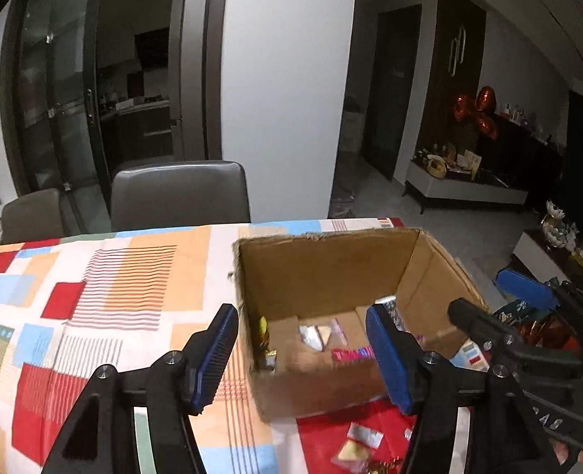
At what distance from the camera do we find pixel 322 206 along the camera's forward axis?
148.7 cm

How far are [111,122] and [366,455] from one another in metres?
3.637

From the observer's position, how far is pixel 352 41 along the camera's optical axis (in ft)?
8.926

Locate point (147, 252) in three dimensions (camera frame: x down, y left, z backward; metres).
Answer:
(0.030, 0.290, -0.450)

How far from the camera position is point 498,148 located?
2013 millimetres

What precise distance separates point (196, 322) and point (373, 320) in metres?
0.306

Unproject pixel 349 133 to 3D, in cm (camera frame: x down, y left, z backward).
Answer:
(-142.7, -77.9, -321.1)

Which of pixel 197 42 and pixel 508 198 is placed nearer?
pixel 197 42

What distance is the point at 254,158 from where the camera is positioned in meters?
1.239

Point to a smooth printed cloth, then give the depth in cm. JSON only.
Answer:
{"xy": [99, 293], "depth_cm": 35.4}

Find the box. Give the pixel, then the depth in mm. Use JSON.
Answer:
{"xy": [325, 277], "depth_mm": 305}

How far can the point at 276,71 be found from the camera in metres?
0.982

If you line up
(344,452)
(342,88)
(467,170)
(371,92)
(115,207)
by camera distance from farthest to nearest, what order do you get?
1. (371,92)
2. (467,170)
3. (342,88)
4. (115,207)
5. (344,452)

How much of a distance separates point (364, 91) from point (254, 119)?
8.493 feet

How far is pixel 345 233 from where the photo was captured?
0.906 feet

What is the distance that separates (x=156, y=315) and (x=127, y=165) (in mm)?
3204

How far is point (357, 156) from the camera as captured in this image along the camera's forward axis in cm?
326.8

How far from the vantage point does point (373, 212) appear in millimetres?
2082

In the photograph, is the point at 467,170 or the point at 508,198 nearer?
the point at 467,170
